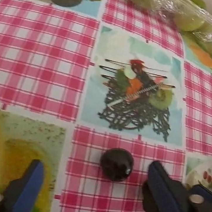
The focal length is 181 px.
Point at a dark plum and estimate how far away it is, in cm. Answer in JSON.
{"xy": [117, 164], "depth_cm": 13.1}
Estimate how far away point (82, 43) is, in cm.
17.5
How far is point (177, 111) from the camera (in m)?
0.189
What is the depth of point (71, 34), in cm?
17.3
